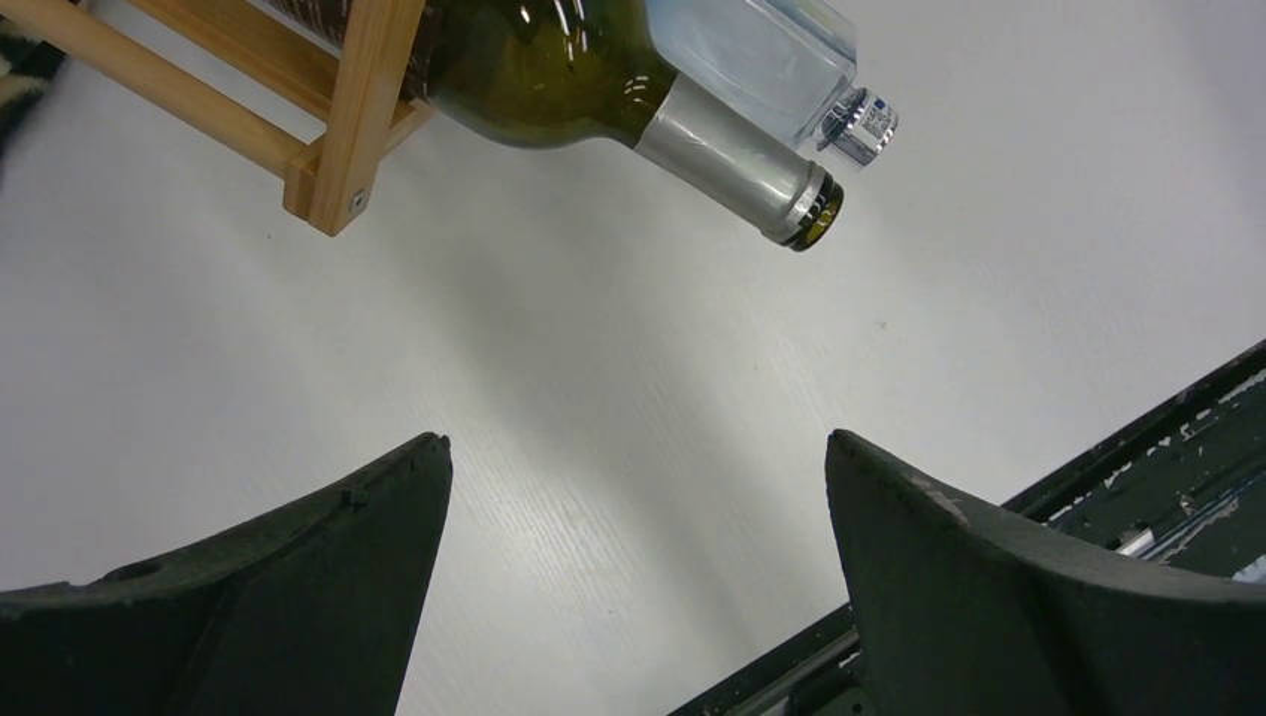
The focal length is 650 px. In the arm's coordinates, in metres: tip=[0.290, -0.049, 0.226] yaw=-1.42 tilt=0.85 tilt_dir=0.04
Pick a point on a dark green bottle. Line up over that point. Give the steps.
Dark green bottle: pixel (577, 66)
Going straight down, the gripper lands at: (588, 376)
Offset right in the image ~ -0.011 m
Offset up in the image ~ 0.104 m
Image right, in the arm's axes = (cos(yaw), sin(yaw)) = (cos(-1.42), sin(-1.42)) = (0.150, -0.989)
Image up, in the arm's axes = (-sin(yaw), cos(yaw)) = (0.989, 0.150)
Move = offset right * image right + offset up * image up = -0.011 * (0.150, -0.989) + 0.104 * (0.989, 0.150) = (0.101, 0.026) m
Goal = tip + move = (0.290, -0.049) + (0.101, 0.026) = (0.391, -0.023) m
Distance to move = sqrt(0.101**2 + 0.026**2) = 0.104 m
Lined up to begin with (within 0.02 m)? 0.104 >= 0.02, so no
